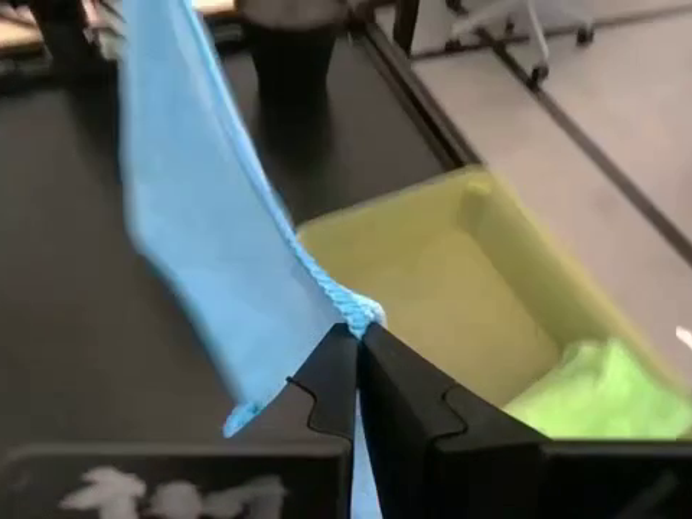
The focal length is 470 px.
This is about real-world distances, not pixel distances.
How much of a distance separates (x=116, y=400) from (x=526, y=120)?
1970 mm

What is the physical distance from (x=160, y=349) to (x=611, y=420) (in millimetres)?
317

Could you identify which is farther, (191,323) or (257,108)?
(257,108)

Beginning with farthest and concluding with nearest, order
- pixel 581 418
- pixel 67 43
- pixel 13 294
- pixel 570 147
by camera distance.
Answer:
pixel 570 147 → pixel 67 43 → pixel 13 294 → pixel 581 418

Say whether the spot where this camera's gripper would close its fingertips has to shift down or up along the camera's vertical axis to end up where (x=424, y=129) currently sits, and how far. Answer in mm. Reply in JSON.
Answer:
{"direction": "up", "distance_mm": 165}

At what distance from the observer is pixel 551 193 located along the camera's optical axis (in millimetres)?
1726

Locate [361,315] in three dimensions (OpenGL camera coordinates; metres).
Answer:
(0.003, -0.012, -0.105)

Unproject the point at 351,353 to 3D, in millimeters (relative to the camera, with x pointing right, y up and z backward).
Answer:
(1, -17, -85)

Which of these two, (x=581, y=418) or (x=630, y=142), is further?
(x=630, y=142)

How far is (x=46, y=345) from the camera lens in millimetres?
354

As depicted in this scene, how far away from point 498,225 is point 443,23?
2232 millimetres

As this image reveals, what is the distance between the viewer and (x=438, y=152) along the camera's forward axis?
20.18 inches

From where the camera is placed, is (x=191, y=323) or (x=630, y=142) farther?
(x=630, y=142)

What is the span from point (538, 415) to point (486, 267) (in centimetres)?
16.3

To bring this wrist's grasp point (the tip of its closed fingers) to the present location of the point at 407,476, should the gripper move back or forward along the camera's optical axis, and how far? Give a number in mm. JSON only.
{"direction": "back", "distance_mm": 40}

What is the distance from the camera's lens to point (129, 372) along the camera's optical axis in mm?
348

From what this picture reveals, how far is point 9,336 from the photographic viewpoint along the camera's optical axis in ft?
1.162

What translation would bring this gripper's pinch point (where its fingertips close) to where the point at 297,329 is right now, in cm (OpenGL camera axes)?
(-1.7, -0.4, -4.1)

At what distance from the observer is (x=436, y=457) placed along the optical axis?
5.8 centimetres

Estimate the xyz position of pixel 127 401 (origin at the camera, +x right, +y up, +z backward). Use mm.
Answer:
(-163, -106, -336)

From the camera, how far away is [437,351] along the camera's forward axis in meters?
0.382

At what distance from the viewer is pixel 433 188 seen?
16.22 inches

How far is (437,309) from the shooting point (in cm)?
40.4

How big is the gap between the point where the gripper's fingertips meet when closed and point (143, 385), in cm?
29.2

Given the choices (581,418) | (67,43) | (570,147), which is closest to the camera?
(581,418)

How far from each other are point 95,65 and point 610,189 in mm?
1751

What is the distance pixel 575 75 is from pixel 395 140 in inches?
79.36
